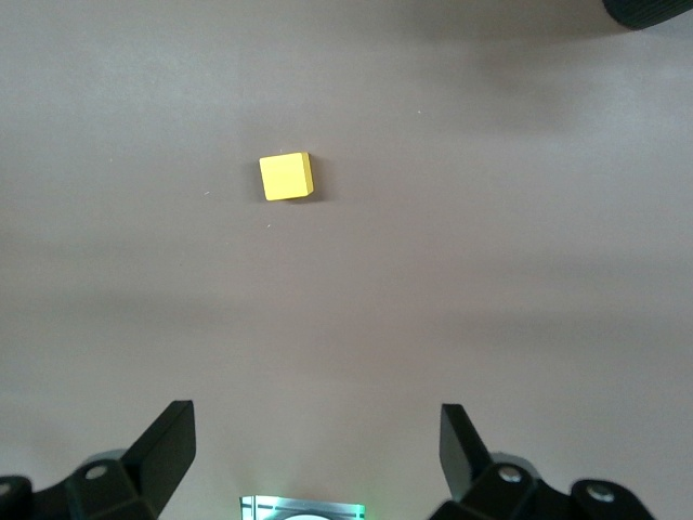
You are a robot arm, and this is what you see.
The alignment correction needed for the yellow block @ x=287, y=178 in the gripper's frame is 5.6 cm left and 11.7 cm up.
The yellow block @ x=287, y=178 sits 35.2 cm from the gripper's fingertips.
